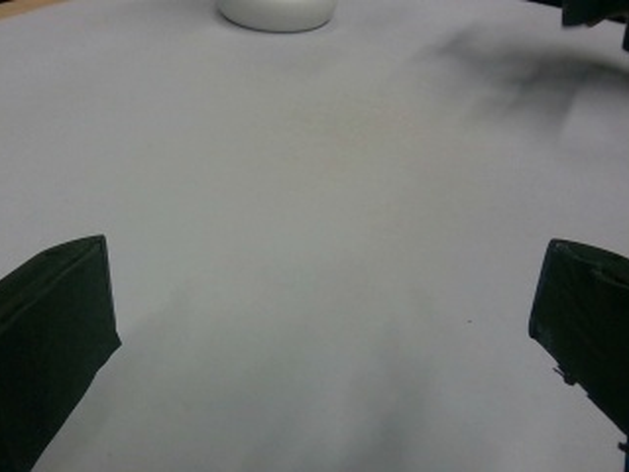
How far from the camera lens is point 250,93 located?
0.31 metres

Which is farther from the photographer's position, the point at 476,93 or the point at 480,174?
the point at 476,93

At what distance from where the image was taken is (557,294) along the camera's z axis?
0.09 m

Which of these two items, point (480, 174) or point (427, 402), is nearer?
point (427, 402)

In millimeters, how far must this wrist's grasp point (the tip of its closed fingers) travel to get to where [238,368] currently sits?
69

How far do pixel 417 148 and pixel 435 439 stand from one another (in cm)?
18.3

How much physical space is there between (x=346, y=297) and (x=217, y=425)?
0.248ft

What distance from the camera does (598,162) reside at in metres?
0.29

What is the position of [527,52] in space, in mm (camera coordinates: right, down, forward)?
(202, -176, 422)

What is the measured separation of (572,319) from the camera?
0.08 m

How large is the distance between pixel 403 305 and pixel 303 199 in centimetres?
7.9

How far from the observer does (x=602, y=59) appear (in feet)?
1.40

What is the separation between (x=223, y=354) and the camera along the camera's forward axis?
0.16 m

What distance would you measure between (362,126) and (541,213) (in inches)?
4.75

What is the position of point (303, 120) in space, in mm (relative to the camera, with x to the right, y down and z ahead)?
(-8, -78, 289)

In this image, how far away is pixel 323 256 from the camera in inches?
8.06

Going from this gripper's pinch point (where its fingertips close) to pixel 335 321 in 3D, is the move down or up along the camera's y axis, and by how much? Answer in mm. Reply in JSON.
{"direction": "down", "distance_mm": 28}

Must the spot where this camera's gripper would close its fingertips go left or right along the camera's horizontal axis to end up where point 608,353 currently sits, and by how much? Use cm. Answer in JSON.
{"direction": "right", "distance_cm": 4.8}

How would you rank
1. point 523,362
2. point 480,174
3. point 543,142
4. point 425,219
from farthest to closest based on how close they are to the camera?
1. point 543,142
2. point 480,174
3. point 425,219
4. point 523,362

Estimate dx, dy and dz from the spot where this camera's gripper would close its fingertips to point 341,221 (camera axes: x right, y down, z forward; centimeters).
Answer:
(1.3, -1.5, 11.0)

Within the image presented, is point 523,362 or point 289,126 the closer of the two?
point 523,362

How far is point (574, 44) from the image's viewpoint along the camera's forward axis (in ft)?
1.47

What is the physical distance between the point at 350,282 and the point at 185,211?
0.298 ft

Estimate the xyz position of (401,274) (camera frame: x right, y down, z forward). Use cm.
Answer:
(4.0, 1.8, 20.3)

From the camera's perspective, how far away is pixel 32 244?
0.19 metres

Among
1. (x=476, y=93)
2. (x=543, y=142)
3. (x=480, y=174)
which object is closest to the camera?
(x=480, y=174)

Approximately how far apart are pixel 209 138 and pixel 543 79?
294mm
